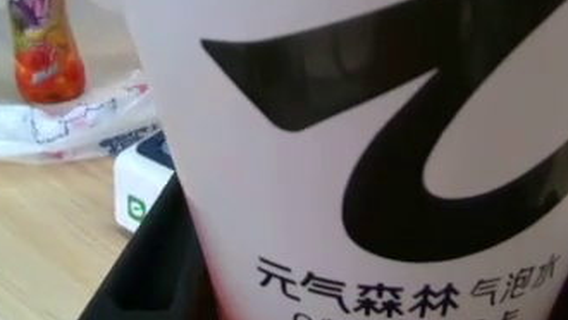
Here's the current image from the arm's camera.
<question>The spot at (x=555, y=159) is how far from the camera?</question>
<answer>6.0 cm</answer>
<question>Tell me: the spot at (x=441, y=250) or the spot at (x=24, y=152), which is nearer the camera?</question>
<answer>the spot at (x=441, y=250)</answer>
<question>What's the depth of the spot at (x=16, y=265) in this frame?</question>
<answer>38.4 cm</answer>
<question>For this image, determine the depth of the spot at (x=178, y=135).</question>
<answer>7.1 cm</answer>
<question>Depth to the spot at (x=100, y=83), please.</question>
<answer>62.6 cm</answer>
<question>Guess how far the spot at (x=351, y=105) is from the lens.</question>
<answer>5.6 cm</answer>
